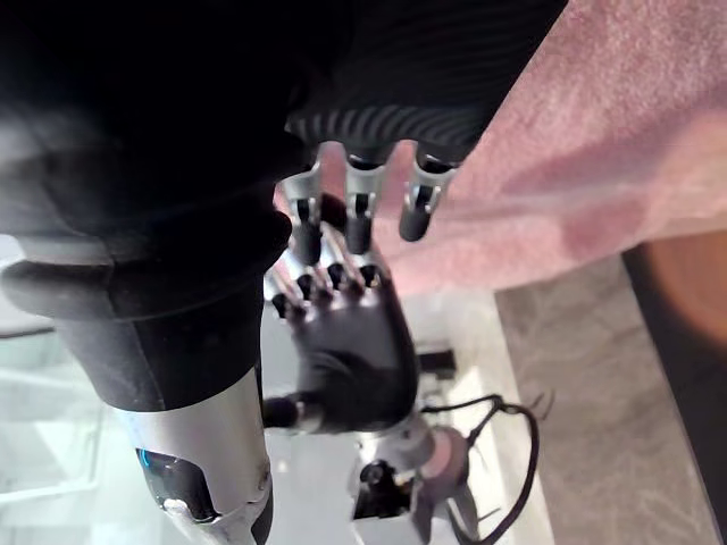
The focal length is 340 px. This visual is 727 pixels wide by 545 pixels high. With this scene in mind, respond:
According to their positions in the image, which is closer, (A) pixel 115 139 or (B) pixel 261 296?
(A) pixel 115 139

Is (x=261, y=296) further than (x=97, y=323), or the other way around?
(x=261, y=296)

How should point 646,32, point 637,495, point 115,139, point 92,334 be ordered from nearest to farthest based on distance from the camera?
point 115,139
point 92,334
point 646,32
point 637,495

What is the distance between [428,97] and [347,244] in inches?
6.59

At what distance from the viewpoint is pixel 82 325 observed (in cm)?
6.8

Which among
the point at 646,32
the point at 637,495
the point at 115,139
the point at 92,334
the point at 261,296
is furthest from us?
the point at 637,495

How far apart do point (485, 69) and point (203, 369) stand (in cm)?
9.2

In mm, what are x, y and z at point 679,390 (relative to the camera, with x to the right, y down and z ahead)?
(376, 122, 385)

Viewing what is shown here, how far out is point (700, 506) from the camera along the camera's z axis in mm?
346

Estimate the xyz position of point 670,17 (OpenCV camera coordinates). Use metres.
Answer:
(0.167, -0.141, 0.172)

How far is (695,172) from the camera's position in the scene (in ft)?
0.864

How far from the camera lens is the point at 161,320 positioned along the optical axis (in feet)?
0.223

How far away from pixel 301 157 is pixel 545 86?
0.191 m

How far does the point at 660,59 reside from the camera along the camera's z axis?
0.186 metres

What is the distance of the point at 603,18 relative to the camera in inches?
6.73

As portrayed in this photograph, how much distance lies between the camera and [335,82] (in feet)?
0.231

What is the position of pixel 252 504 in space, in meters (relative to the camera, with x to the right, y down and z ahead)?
(-0.036, 0.080, 0.122)

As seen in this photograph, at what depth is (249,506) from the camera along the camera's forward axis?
12.0 centimetres

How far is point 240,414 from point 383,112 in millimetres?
93

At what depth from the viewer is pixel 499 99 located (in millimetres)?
81

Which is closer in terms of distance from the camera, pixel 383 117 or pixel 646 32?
pixel 383 117

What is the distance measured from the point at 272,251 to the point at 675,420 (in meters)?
0.513

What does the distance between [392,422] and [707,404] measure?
0.386m
